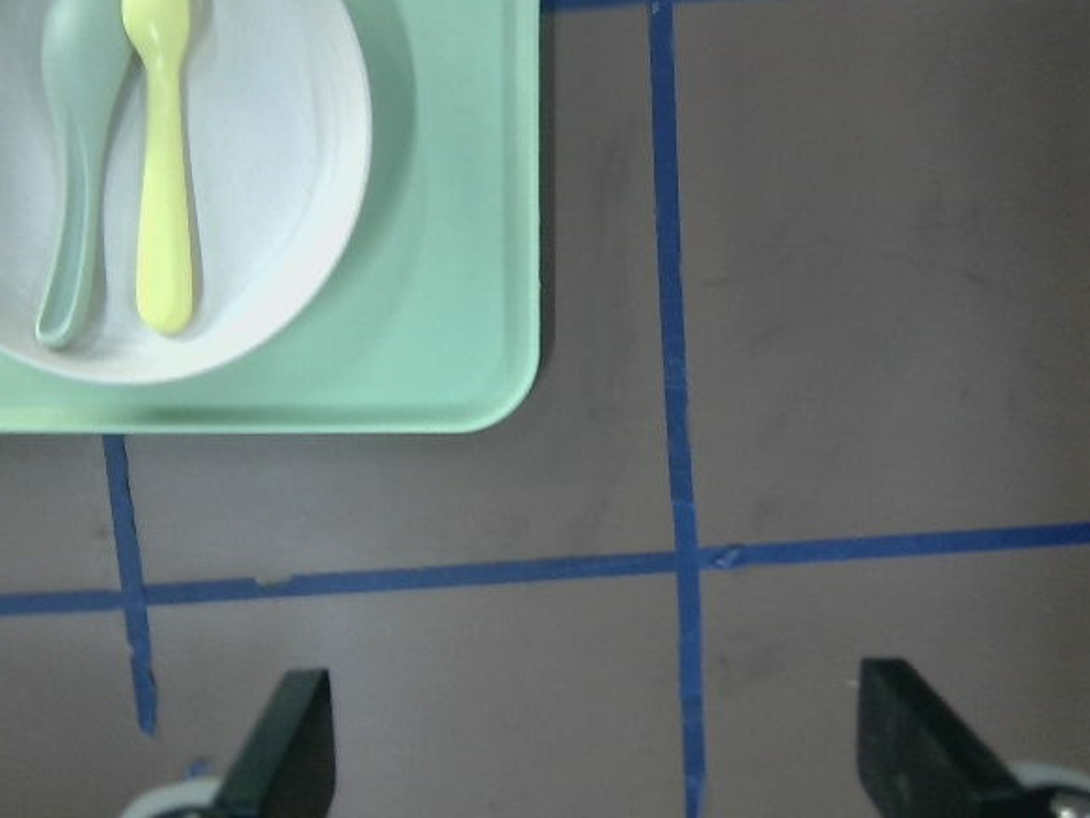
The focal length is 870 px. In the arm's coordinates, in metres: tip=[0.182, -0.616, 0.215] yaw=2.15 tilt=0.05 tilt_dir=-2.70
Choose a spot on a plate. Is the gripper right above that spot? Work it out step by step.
Plate: at (280, 127)
Spot straight below the gripper: (554, 479)
Gap right in the image ≈ -0.109 m
Gap up in the image ≈ 0.150 m
Image right, in the arm's axes = (cos(yaw), sin(yaw)) = (cos(2.15), sin(2.15)) = (-0.547, 0.837)
Image up, in the arm's axes = (-sin(yaw), cos(yaw)) = (-0.837, -0.547)
Move = gap right * image right + gap up * image up = -0.109 * (-0.547, 0.837) + 0.150 * (-0.837, -0.547) = (-0.066, -0.173) m
Target = tip + move = (0.182, -0.616) + (-0.066, -0.173) = (0.116, -0.789) m
Distance to move = sqrt((-0.066)^2 + (-0.173)^2) = 0.185 m
Lined up (within 0.02 m)? 0.185 >= 0.02, so no
